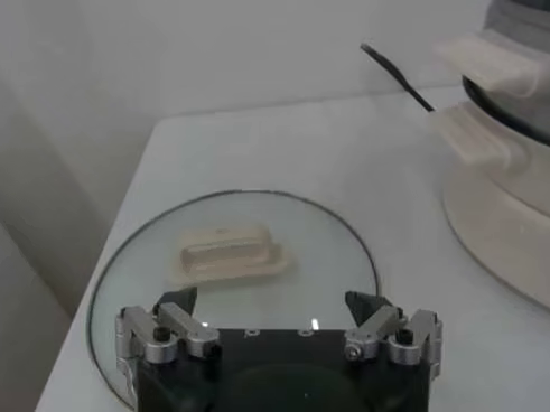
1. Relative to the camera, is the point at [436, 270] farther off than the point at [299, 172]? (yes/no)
no
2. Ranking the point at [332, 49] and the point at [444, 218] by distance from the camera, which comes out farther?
The point at [332, 49] is further.
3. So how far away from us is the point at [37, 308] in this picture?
Around 68.1 centimeters.
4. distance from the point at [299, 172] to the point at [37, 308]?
57.8 centimeters
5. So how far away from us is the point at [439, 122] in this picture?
Its depth is about 33.1 centimeters.
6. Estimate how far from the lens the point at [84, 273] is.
I'd estimate 90.9 centimeters.
